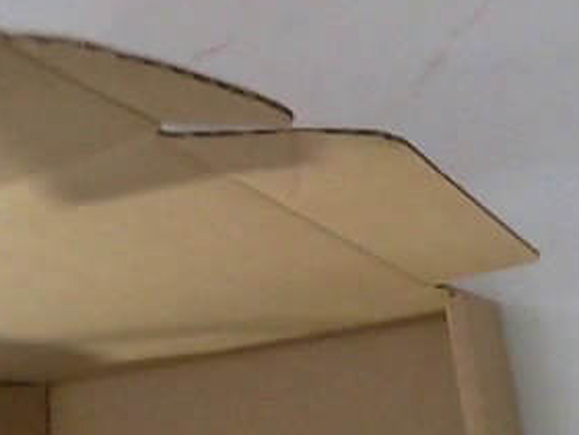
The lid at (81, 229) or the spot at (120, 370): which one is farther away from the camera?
spot at (120, 370)
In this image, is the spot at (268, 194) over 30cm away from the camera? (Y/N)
N
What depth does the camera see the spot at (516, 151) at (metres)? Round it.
0.35
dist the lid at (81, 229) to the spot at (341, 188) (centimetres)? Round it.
8
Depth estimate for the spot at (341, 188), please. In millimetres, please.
210
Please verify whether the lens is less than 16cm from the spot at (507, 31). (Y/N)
N
